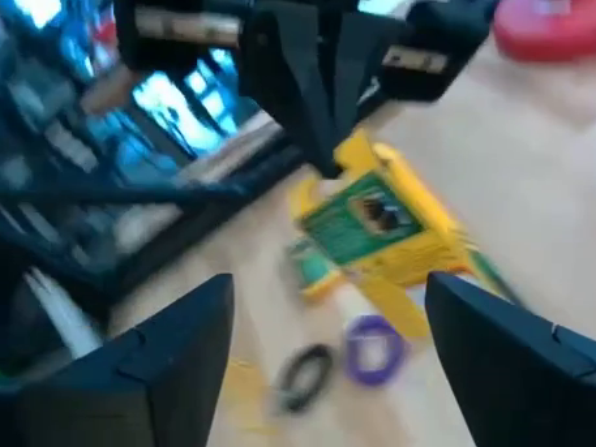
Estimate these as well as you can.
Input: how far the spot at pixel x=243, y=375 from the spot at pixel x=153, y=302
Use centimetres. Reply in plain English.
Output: Close to 19.8 cm.
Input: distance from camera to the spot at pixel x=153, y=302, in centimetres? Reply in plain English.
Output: It's roughly 52.3 cm from the lens.
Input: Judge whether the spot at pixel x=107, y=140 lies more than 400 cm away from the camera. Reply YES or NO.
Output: NO
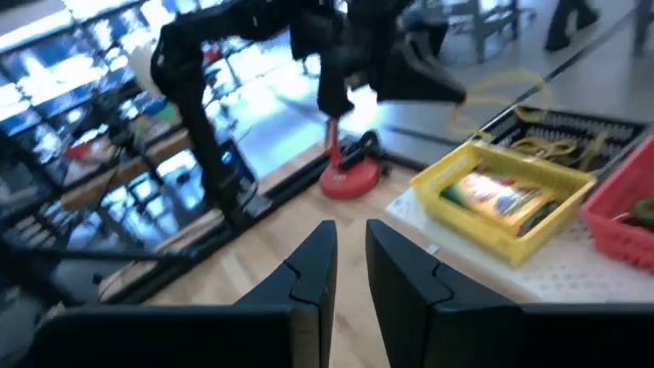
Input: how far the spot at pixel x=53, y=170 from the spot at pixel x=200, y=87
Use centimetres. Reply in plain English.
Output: Close to 162.6 cm.
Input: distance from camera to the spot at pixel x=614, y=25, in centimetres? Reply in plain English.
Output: It's roughly 279.1 cm from the lens.
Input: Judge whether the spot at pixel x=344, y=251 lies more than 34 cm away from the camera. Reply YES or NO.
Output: YES
